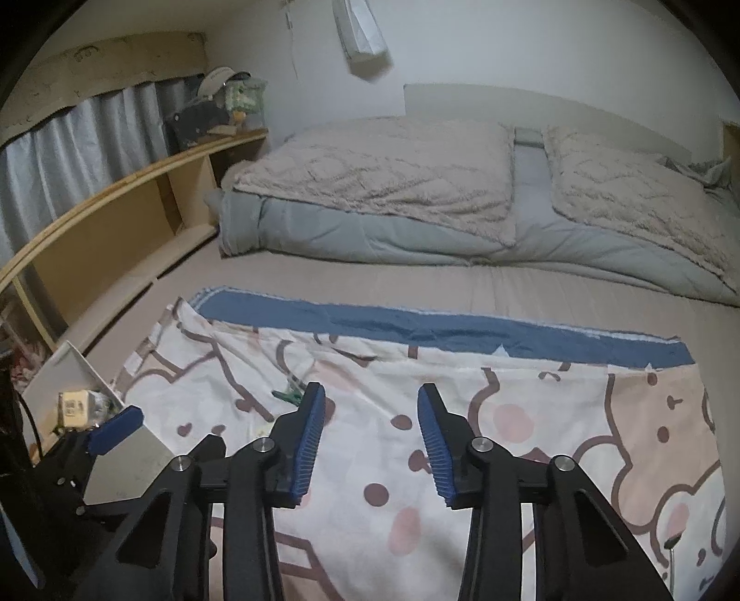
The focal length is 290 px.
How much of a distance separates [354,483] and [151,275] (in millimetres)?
752

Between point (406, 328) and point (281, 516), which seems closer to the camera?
point (281, 516)

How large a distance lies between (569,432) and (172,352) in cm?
58.1

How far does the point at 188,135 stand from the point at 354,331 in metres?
1.06

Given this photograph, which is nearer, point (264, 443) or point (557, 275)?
point (264, 443)

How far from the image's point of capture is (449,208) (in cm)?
54.7

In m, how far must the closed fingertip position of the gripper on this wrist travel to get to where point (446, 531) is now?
0.18

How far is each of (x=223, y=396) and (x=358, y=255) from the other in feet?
1.30

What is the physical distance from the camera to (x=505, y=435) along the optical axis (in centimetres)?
25.6

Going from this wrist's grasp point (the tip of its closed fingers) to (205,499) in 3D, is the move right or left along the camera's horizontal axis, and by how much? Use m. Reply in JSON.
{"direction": "left", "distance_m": 0.051}

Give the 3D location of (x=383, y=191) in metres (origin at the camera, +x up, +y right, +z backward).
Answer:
(0.277, 0.024, -0.583)

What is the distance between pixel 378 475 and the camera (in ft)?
0.82

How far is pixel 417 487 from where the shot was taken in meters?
0.23

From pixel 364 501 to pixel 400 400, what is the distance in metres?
0.12

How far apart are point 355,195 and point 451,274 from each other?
0.27 metres

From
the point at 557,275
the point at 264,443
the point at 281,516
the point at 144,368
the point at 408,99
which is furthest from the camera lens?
the point at 408,99

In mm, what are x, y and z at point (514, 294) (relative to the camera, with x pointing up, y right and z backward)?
(43, 261, -476)

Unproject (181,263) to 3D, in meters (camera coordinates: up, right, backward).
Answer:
(0.160, -0.563, -0.695)

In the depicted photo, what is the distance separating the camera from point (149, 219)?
0.74m

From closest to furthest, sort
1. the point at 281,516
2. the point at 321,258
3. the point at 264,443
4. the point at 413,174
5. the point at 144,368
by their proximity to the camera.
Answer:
the point at 264,443 → the point at 281,516 → the point at 144,368 → the point at 413,174 → the point at 321,258

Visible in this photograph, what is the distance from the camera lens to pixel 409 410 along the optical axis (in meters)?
0.30

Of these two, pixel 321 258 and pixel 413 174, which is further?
pixel 321 258

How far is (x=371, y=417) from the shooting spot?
11.76 inches

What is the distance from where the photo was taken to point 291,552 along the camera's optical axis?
0.617ft

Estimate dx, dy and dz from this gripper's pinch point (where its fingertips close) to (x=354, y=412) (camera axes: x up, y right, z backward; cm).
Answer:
(-6.9, -2.1, -17.7)

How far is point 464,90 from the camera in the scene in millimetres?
653

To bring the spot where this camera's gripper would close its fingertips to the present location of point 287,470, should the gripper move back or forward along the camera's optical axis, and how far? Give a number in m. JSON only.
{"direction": "back", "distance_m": 0.060}
